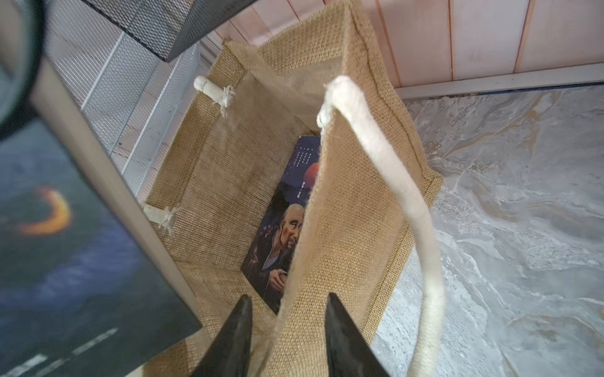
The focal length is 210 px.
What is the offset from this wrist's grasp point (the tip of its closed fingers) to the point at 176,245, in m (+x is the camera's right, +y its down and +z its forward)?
(-0.127, 0.010, 0.139)

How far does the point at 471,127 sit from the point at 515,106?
0.042 meters

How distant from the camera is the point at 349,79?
89 millimetres

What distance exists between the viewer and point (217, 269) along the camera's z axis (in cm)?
26.6

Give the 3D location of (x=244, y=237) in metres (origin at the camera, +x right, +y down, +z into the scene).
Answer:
(-0.063, 0.065, 0.287)

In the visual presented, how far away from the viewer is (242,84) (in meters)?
0.236

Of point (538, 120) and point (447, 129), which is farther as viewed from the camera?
point (447, 129)

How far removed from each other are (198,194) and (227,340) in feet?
0.662

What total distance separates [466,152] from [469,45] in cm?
12.6

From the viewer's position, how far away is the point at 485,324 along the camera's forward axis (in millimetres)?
203

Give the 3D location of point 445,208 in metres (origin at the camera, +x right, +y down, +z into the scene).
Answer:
(0.185, 0.025, 0.252)

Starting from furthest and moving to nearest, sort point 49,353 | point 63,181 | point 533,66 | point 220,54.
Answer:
point 533,66
point 220,54
point 49,353
point 63,181

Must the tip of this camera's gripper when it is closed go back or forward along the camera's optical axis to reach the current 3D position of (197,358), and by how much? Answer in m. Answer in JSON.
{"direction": "forward", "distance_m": 0.047}

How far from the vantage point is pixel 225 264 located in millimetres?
276

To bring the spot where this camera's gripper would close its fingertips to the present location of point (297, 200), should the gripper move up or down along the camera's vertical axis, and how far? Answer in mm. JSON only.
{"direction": "up", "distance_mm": 33}

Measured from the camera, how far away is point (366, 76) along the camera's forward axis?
0.414 feet

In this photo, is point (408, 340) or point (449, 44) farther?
point (449, 44)

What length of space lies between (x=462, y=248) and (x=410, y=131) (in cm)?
14.1

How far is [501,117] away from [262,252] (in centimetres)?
32.4

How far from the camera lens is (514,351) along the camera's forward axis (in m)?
0.187

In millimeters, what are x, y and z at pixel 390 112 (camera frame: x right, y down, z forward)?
(77, -53, 162)

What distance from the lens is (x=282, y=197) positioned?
28.8cm

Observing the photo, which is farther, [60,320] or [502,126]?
[502,126]

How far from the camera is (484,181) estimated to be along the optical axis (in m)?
0.237

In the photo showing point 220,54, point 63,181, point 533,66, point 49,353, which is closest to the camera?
point 63,181

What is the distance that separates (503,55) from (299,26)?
0.934 feet

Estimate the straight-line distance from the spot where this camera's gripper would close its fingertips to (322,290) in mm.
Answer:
68
